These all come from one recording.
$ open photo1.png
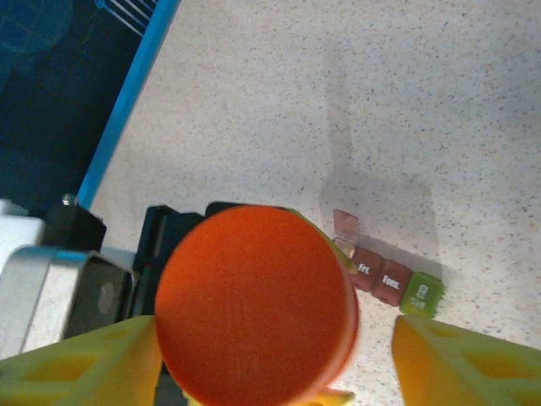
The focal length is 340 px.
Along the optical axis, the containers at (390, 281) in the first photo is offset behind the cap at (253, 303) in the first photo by 0.241 m.
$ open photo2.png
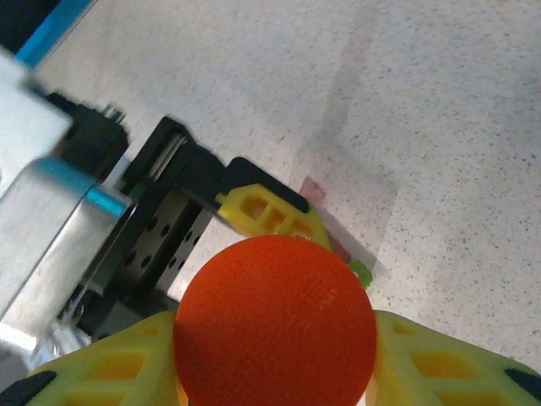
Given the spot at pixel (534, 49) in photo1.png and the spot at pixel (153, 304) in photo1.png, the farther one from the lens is the spot at pixel (534, 49) in photo1.png.
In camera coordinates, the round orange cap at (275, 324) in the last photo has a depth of 0.077 m.
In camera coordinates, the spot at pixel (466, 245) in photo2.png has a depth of 0.335 m.
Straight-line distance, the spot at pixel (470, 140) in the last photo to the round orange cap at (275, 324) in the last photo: 0.353 m.
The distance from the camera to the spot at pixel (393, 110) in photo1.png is 0.386 m.
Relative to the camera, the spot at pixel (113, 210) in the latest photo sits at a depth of 0.080 m.
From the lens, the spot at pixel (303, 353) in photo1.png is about 0.075 m away.
